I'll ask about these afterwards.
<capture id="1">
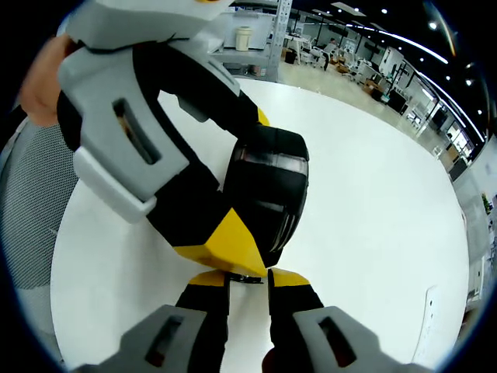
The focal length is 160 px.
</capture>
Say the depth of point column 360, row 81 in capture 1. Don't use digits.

Three hundred eleven centimetres

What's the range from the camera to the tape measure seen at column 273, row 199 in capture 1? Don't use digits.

Seven centimetres

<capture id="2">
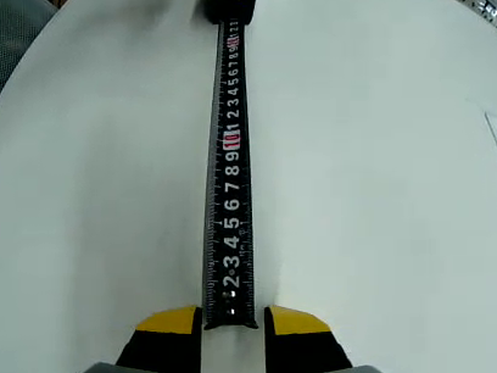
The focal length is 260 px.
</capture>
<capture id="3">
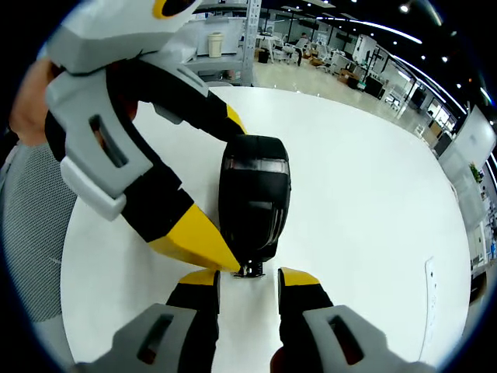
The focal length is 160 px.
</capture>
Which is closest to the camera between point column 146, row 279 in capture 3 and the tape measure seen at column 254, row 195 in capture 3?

The tape measure seen at column 254, row 195 in capture 3

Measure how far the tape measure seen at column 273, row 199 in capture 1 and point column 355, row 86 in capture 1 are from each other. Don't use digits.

Four hundred eighty-nine centimetres

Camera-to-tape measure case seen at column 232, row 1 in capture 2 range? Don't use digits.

Nineteen centimetres

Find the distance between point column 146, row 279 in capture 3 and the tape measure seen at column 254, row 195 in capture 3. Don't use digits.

Fourteen centimetres

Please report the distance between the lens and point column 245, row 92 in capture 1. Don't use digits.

Twenty-eight centimetres

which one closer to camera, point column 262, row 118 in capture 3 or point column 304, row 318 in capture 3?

Point column 304, row 318 in capture 3

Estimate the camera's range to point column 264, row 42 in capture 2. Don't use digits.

Twenty centimetres

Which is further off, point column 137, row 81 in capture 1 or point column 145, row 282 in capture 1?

Point column 145, row 282 in capture 1

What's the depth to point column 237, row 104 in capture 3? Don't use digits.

Twenty-nine centimetres

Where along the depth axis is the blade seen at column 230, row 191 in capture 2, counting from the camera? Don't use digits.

Fourteen centimetres

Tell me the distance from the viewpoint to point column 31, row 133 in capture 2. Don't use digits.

Sixteen centimetres

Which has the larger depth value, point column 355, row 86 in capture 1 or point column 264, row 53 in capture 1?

Point column 355, row 86 in capture 1

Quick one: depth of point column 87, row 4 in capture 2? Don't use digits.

Twenty-four centimetres

